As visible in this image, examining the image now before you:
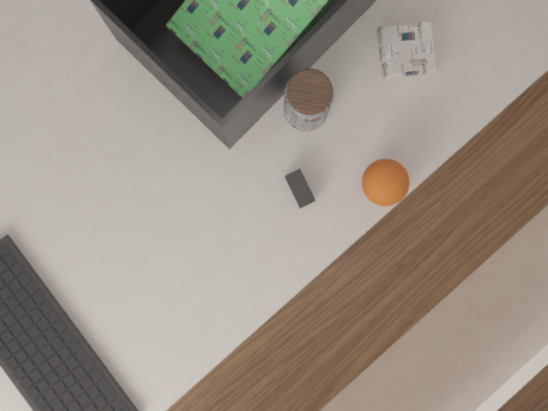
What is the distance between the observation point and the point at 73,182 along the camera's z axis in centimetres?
145.6

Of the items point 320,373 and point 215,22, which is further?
point 320,373

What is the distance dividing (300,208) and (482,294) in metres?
0.622

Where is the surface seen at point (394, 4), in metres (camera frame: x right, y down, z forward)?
(0.197, -0.329, 1.480)

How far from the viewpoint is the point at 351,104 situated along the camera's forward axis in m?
1.467

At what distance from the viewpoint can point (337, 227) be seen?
1452 millimetres

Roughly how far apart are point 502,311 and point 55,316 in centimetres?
78.4

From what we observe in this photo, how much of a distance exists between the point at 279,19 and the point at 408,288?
3.438 ft

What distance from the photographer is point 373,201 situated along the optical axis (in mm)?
1413

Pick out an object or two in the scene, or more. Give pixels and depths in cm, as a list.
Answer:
- block (300, 188): 142.8 cm

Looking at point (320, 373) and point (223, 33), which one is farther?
point (320, 373)

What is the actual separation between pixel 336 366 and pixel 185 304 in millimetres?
853

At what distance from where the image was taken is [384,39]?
1446 millimetres

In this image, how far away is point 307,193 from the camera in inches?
56.20

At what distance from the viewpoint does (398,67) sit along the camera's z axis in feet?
4.733

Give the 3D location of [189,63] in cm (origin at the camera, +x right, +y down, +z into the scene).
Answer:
(-13.7, -23.0, 146.9)

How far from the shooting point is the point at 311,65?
57.47 inches

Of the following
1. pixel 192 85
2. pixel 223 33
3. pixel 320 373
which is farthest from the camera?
pixel 320 373
